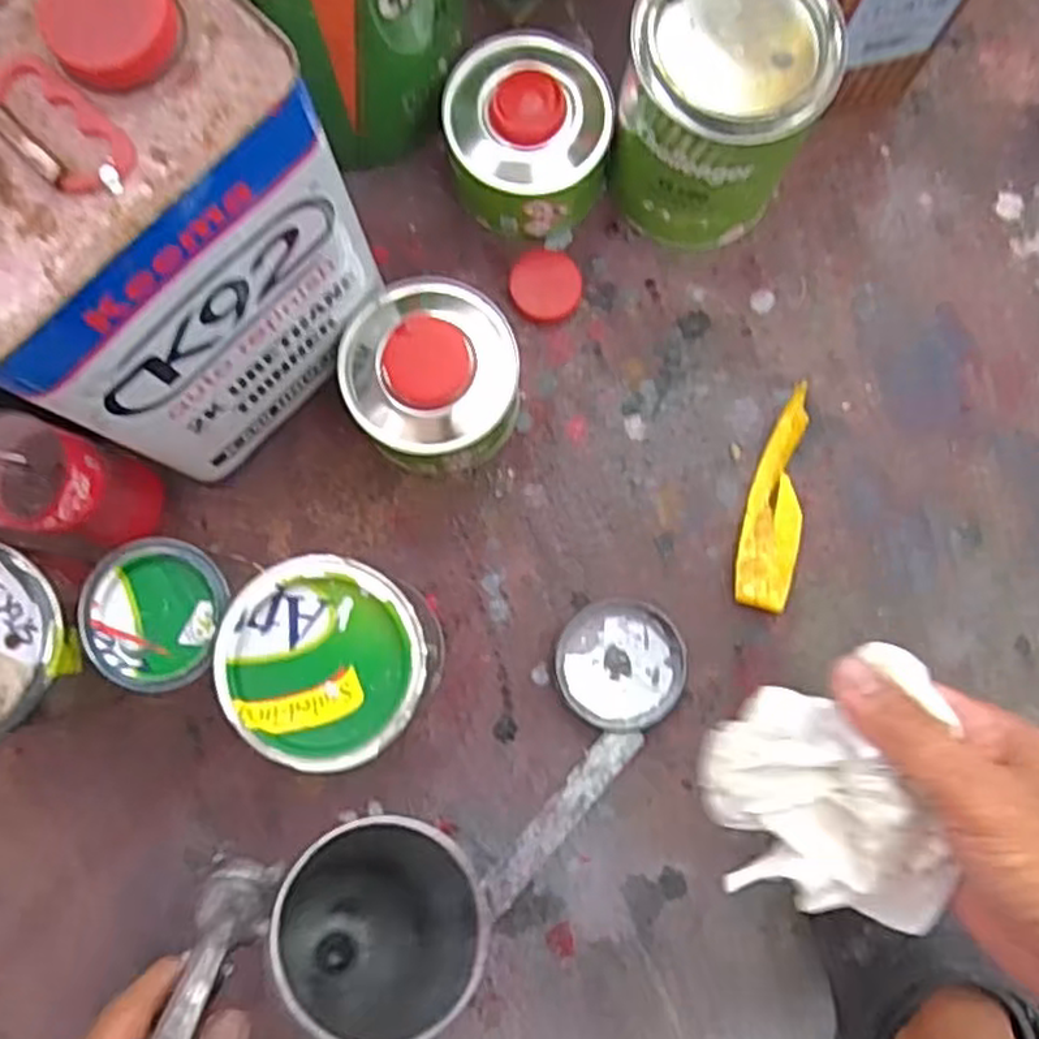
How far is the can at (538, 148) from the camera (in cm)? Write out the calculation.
Endpoints: (527, 30), (527, 239)
Real span ≈ 12.8 cm
Span in the image = 239 − 30 = 209 px
Focal length ≈ 880 px
Distance from the camera = focal length × real span / span in the image = 880 × 12.8 / 209 = 53.9 cm
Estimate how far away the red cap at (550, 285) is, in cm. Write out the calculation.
Endpoints: (545, 248), (545, 324)
Real span ≈ 4.8 cm
Span in the image = 324 − 248 = 76 px
Distance from the camera = focal length × real span / span in the image = 880 × 4.8 / 76 = 55.6 cm
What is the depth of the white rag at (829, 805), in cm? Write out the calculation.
Endpoints: (878, 641), (878, 924)
Real span ≈ 11.8 cm
Span in the image = 924 − 641 = 283 px
Distance from the camera = focal length × real span / span in the image = 880 × 11.8 / 283 = 36.7 cm
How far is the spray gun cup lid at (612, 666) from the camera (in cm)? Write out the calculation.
Endpoints: (554, 666), (687, 666)
Real span ≈ 8.1 cm
Span in the image = 687 − 554 = 133 px
Distance from the camera = focal length × real span / span in the image = 880 × 8.1 / 133 = 53.6 cm
